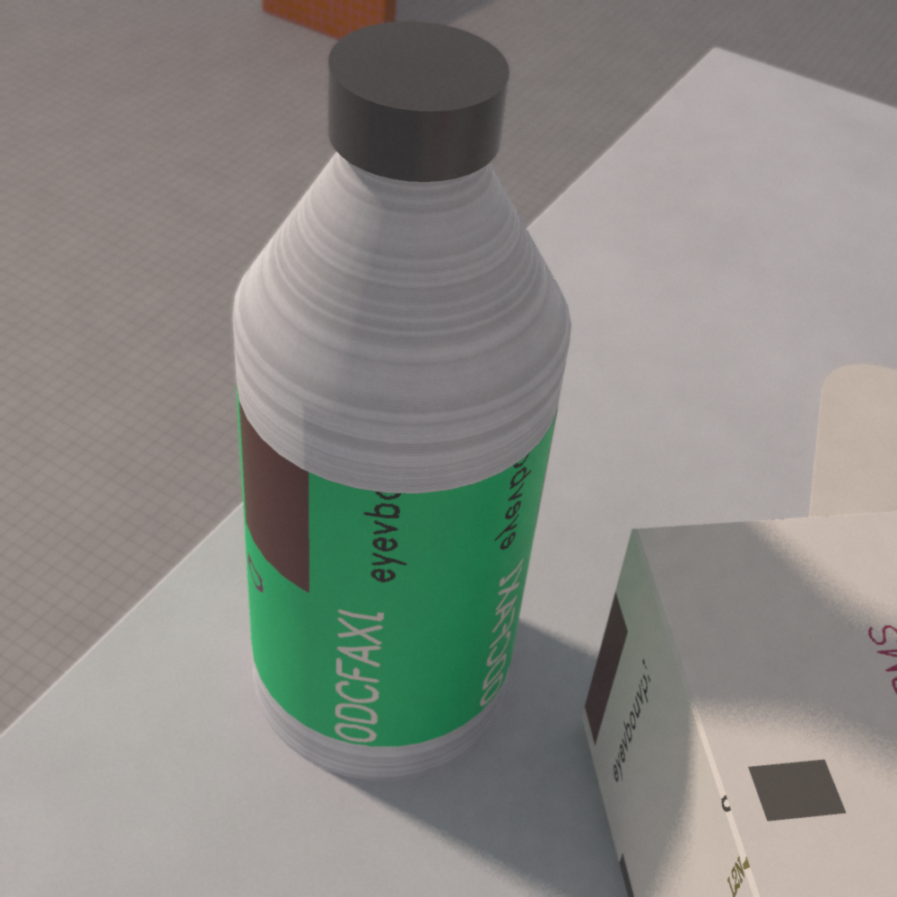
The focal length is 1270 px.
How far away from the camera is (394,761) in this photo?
301 mm

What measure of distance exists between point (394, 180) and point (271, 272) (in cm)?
3.4

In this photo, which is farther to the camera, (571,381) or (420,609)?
(571,381)

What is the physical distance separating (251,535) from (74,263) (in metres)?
1.609

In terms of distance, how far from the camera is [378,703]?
284 mm

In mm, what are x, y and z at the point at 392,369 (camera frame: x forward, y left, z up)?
(221, 10, 14)

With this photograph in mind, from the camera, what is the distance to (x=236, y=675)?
32.5 cm

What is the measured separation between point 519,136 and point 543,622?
1.854m

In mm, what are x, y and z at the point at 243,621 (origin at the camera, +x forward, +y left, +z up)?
(337, 55, -46)

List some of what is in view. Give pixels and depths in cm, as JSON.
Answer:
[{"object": "bottle", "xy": [396, 414], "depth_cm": 22.3}]

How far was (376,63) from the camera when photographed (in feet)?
0.685

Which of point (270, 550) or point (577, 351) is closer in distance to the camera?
point (270, 550)

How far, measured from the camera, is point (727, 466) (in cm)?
39.3

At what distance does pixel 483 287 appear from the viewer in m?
0.221

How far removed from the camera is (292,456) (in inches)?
9.34

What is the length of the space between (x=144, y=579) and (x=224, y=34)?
1.254 metres

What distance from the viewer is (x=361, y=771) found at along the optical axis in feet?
1.000

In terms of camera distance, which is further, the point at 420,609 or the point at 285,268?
the point at 420,609
